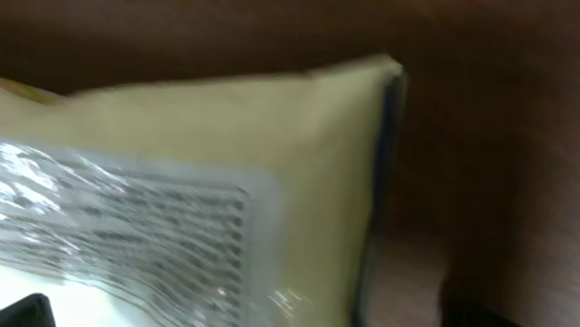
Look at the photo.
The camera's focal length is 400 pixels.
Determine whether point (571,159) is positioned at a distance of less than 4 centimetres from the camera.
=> no
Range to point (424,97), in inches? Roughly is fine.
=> 4 inches
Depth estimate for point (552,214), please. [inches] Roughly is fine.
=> 4 inches
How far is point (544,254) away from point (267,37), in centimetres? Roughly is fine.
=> 8 centimetres
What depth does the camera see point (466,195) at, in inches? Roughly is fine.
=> 4 inches
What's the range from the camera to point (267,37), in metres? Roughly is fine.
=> 0.10 metres
